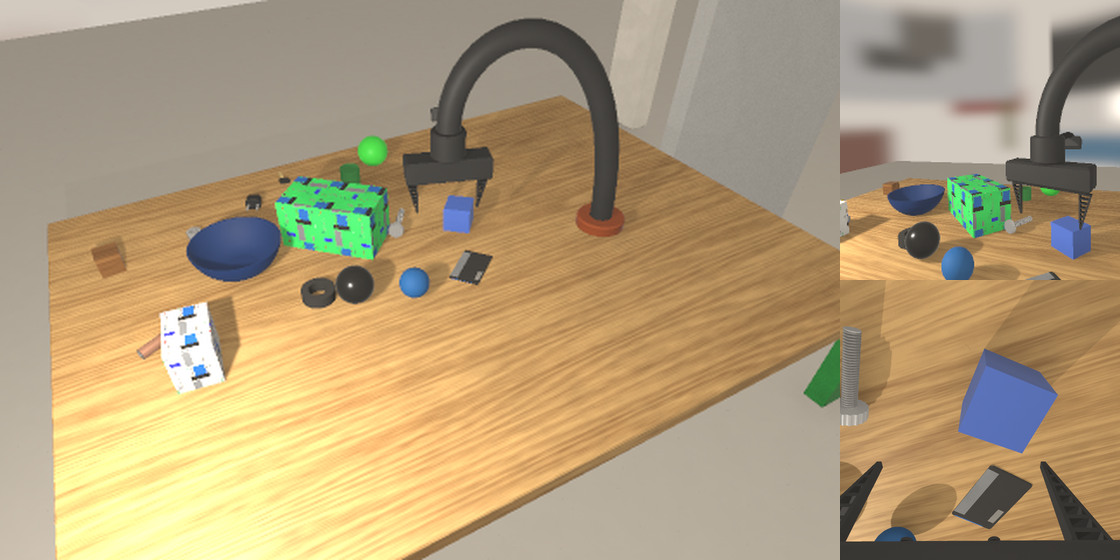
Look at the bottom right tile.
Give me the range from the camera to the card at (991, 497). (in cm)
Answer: Seen from the camera, the card at (991, 497) lies at a depth of 25 centimetres.
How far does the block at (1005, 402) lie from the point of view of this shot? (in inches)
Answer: Looking through the camera, the block at (1005, 402) is about 6 inches away.
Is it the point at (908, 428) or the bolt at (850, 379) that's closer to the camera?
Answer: Between the bolt at (850, 379) and the point at (908, 428), the nearer to the camera turns out to be the bolt at (850, 379).
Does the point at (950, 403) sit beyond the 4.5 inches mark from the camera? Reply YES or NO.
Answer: YES
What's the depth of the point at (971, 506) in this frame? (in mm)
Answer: The camera is separated from the point at (971, 506) by 262 millimetres.
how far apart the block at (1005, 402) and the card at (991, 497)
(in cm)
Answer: The block at (1005, 402) and the card at (991, 497) sit about 15 centimetres from each other.
